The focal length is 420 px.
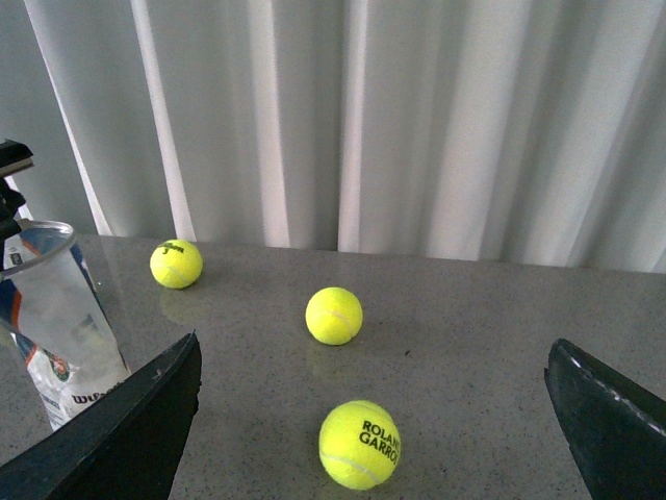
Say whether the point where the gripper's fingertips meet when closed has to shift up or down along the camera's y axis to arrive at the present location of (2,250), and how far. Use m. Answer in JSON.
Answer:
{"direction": "up", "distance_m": 0.025}

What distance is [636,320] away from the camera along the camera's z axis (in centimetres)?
55.5

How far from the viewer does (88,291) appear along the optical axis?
0.904 ft

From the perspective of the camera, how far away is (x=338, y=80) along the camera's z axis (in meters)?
0.582

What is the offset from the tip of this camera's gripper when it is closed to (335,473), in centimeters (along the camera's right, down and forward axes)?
(-0.6, 14.5, 21.5)

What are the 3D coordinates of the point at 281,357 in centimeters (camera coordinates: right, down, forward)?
(-6.0, 11.8, 47.6)

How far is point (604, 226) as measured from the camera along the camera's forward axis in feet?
2.242

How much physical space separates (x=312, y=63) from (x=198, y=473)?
19.98 inches

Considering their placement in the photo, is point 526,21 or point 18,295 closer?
point 18,295

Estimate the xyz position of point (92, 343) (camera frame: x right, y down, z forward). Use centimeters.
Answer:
(-16.7, 6.1, 28.4)

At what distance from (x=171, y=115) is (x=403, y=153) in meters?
0.341

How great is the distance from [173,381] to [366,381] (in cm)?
38.7

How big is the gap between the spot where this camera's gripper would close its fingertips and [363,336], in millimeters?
418

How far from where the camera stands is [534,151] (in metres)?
0.628

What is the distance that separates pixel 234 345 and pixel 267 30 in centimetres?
39.8

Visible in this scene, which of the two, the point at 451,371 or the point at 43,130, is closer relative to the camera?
the point at 451,371

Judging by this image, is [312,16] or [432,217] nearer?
[312,16]

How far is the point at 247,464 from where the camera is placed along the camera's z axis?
363 mm

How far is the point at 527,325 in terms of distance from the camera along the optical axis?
1.769 feet

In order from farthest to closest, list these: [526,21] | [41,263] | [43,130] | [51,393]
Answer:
[43,130] → [526,21] → [51,393] → [41,263]

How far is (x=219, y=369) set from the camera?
18.07 inches

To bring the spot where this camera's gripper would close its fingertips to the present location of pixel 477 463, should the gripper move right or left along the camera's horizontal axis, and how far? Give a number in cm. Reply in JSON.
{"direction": "right", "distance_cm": 12.1}

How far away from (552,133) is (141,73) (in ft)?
1.999

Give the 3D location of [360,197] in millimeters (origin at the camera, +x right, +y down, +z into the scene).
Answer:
(41, -88, 635)

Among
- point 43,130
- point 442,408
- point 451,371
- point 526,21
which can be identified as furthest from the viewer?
point 43,130

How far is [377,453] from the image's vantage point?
30.9 centimetres

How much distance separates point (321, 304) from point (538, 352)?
26.8cm
